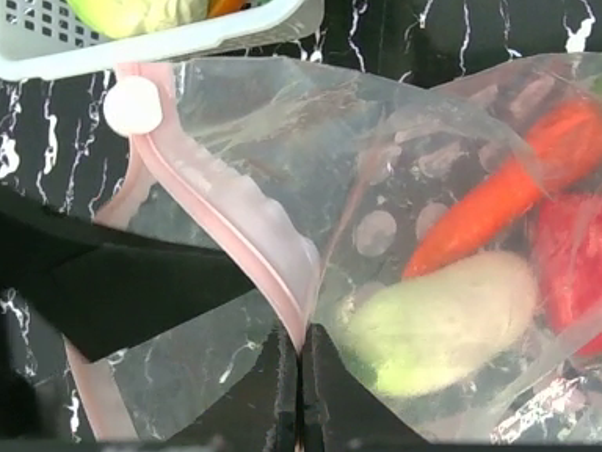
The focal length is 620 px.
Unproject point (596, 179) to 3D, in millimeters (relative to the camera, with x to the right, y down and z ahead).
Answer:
(151, -23, 311)

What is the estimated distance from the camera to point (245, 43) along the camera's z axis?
1.469 feet

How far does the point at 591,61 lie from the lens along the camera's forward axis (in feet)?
1.185

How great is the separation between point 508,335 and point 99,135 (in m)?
0.375

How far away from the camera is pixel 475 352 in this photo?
1.041ft

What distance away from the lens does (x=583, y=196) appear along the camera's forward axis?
31.2 centimetres

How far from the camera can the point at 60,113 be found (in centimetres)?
55.0

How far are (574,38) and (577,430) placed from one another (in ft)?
0.766

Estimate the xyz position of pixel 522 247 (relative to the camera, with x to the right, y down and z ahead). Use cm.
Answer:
(11.6, 1.1, 31.9)

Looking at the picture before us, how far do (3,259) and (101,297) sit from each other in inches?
1.38

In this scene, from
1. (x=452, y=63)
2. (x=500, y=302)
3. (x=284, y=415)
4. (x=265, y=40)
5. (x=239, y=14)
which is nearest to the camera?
(x=284, y=415)

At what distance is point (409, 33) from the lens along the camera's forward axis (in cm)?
42.3

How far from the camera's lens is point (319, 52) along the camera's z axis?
45.0 cm

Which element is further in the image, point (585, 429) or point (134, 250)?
point (585, 429)

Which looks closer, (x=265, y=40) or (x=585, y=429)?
(x=585, y=429)

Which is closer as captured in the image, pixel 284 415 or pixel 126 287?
pixel 284 415

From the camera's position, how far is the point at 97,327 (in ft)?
0.724

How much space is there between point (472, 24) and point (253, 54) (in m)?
0.162

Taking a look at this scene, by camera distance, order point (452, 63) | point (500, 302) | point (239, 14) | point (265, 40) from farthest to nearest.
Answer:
1. point (265, 40)
2. point (452, 63)
3. point (239, 14)
4. point (500, 302)

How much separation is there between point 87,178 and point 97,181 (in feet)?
0.042

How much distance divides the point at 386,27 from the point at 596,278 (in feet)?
0.735

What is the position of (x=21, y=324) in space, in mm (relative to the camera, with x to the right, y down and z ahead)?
(-250, 88, 545)

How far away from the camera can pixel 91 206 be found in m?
0.523
